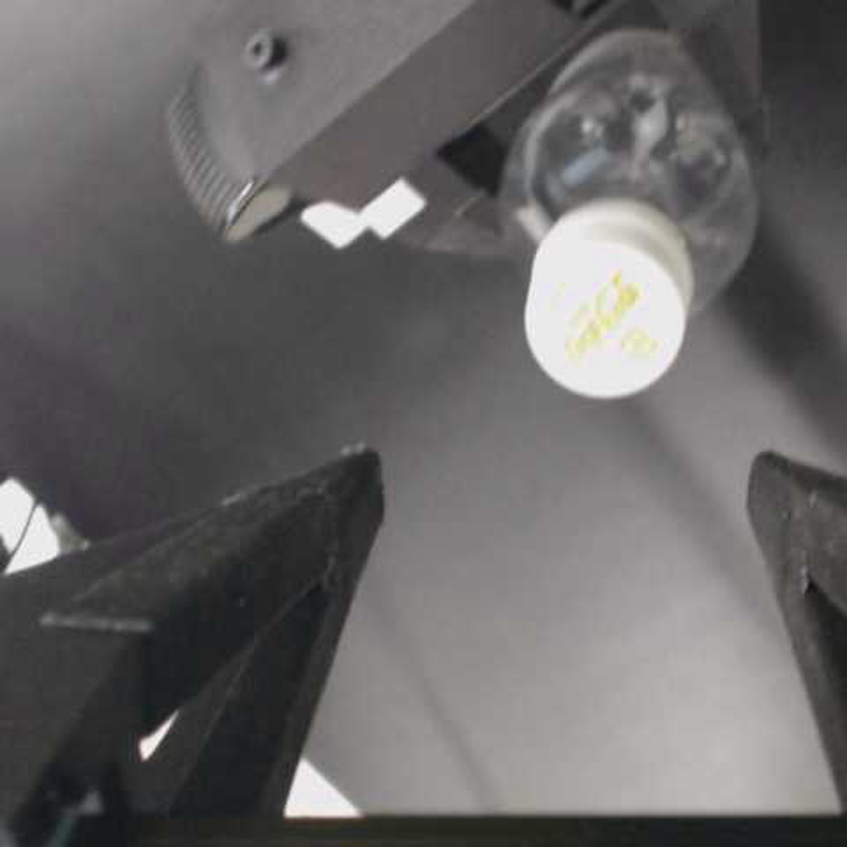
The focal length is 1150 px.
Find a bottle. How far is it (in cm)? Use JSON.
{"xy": [606, 286], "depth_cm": 21.3}
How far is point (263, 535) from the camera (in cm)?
11.4
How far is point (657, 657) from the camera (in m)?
0.489
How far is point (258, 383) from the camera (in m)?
0.453
